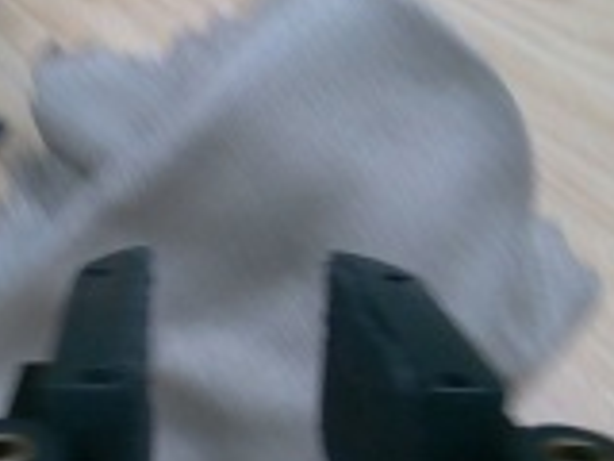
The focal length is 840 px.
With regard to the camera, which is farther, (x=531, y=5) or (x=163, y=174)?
(x=531, y=5)

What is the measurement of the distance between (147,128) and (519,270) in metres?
0.080

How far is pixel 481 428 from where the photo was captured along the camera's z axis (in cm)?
7.6

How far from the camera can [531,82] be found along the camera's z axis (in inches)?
8.92

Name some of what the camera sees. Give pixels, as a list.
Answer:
- cloth (320, 124)

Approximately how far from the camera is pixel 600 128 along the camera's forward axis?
0.219m

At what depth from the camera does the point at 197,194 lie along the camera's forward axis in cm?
14.6

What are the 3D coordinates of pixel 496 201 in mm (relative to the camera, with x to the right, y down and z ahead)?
(36, -5, 172)

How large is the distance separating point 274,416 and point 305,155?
4.7cm

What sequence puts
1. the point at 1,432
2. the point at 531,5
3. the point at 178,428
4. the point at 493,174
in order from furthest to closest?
the point at 531,5 → the point at 493,174 → the point at 178,428 → the point at 1,432

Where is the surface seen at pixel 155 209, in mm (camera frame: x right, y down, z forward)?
(-27, -4, 145)

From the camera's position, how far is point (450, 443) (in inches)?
2.99

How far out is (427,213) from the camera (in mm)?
159

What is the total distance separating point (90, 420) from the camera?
71 millimetres

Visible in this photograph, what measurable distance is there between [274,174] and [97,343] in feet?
0.239

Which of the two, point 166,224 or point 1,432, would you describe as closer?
point 1,432

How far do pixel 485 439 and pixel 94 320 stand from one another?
3.9 centimetres

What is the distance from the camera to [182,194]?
0.478ft
